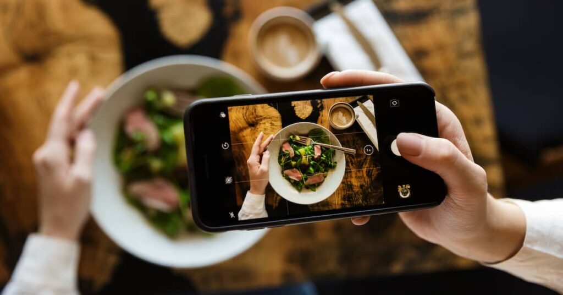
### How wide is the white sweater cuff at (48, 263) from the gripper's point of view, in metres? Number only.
0.072

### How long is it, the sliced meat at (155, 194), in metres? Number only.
0.063

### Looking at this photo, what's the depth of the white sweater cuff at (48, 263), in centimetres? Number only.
61.1

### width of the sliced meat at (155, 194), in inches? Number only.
1.5

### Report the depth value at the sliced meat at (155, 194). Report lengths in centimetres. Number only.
63.0

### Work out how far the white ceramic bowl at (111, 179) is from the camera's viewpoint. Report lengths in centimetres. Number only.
63.2

